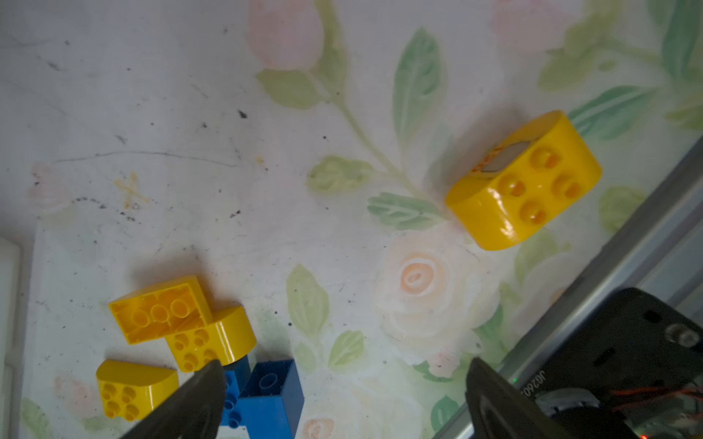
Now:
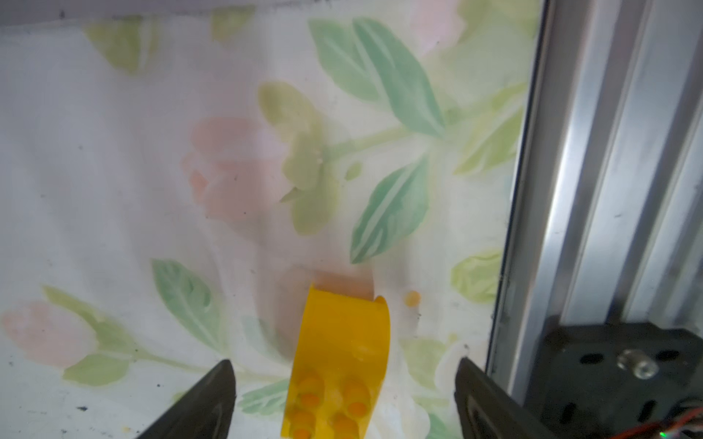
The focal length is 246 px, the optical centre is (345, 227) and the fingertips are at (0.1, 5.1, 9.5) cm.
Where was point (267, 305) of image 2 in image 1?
[466, 126]
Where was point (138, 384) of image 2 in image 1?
[310, 124]
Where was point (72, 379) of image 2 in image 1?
[262, 81]
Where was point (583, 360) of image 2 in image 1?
[646, 314]
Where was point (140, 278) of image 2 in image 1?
[398, 35]
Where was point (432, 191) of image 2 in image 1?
[640, 118]
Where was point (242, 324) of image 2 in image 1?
[436, 129]
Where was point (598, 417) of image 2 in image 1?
[619, 374]
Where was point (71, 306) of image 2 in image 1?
[325, 18]
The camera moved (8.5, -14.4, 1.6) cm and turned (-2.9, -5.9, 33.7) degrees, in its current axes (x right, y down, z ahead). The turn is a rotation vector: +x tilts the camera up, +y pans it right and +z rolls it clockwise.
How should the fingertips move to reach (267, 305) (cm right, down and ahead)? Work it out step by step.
In image 1: (466, 126)
Lens distortion: small
Corrected for the turn = (466, 126) rotated by (2.9, 5.9, -33.7) degrees = (414, 45)
Shift in y = 45 − 305 = -260 px
Pixels from centre = 45 − 227 = -182 px
Depth = (focal length × move down − pixels from centre × move ahead) ÷ shift = (246 × (-14.4) − (-182) × 1.6) ÷ (-260) = (-3542.4 − (-291.2)) ÷ (-260) = -3251.2 ÷ (-260) = 12.5 cm
Right of the camera ≈ -4.0 cm
Down from the camera ≈ 3.7 cm
From the fingertips = (right, down, depth) − fingertips = (-4.0, 3.7, 12.5) − (0.1, 5.1, 9.5) = (-4.1, -1.4, 3.0) cm
Between the fingers? no
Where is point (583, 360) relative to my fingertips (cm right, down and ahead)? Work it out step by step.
In image 1: (646, 314)
Lens distortion: small
Corrected for the turn = (646, 314) rotated by (2.9, 5.9, -33.7) degrees = (713, 97)
Shift in y = 97 − 360 = -263 px
Pixels from centre = 97 − 227 = -130 px
Depth = (focal length × move down − pixels from centre × move ahead) ÷ shift = (246 × (-14.4) − (-130) × 1.6) ÷ (-263) = (-3542.4 − (-208)) ÷ (-263) = -3334.4 ÷ (-263) = 12.7 cm
Right of the camera ≈ 12.3 cm
Down from the camera ≈ 6.4 cm
From the fingertips = (right, down, depth) − fingertips = (12.3, 6.4, 12.7) − (0.1, 5.1, 9.5) = (12.2, 1.3, 3.2) cm
Between the fingers? no
